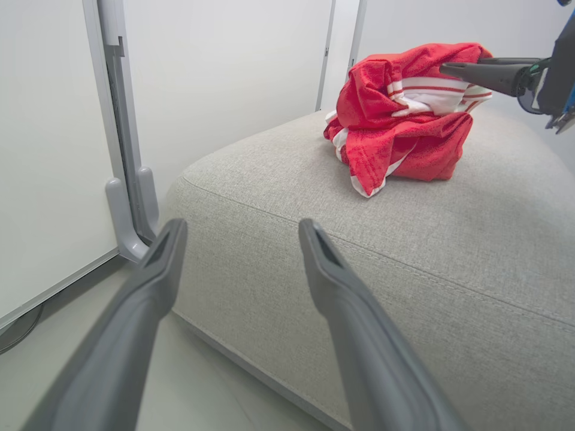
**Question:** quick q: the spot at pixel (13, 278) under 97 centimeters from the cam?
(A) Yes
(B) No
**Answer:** A

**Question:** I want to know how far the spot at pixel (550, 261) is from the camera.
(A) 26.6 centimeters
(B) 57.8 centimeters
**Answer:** A

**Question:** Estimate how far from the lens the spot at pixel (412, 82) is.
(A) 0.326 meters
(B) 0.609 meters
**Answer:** A

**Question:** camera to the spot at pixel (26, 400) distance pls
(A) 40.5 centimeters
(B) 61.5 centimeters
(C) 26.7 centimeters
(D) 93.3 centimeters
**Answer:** A

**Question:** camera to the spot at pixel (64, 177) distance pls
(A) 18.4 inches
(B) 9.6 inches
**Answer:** A

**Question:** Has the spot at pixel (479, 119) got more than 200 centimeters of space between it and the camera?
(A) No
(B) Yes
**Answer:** A

